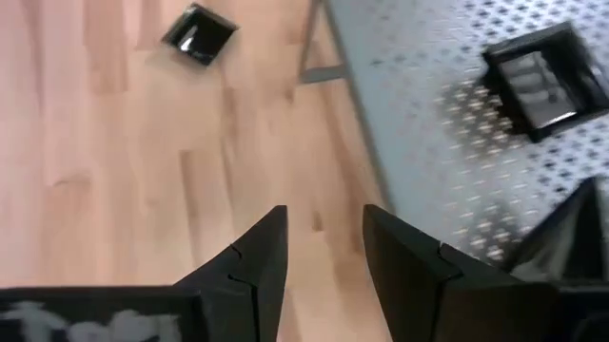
Question: Of the two, the spot at pixel (275, 109) and the spot at pixel (412, 327), which one is farther back?
Answer: The spot at pixel (275, 109).

Question: Kindly provide the distance between the spot at pixel (599, 103) and the spot at pixel (275, 109).
Answer: 265 millimetres.

Question: Which is nearest the camera out of the spot at pixel (599, 103) and the spot at pixel (111, 204)?
Answer: The spot at pixel (599, 103).

Question: Looking at this photo, is the spot at pixel (560, 294) farther from the camera than the spot at pixel (454, 180)?
Answer: No.

Question: Distance between the spot at pixel (111, 204) and the spot at pixel (394, 182) please
Answer: 273 millimetres.

Question: Depth estimate for the spot at pixel (394, 182), please.
Answer: 177 millimetres.

Question: What distance is there between the spot at pixel (560, 294) and the spot at pixel (412, 327)?
Answer: 43 millimetres.

